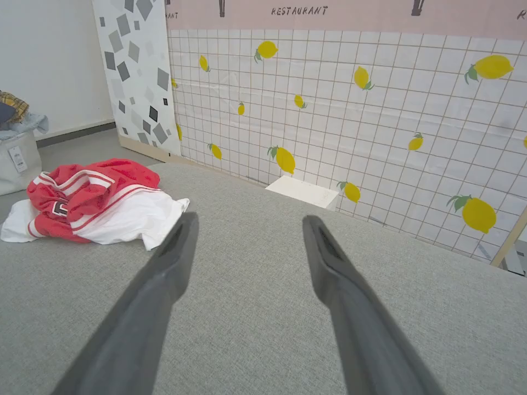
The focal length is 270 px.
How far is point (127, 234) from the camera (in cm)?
34.5
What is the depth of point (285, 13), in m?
0.793
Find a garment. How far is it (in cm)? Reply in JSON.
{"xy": [97, 203], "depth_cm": 33.9}
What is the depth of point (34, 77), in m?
1.523
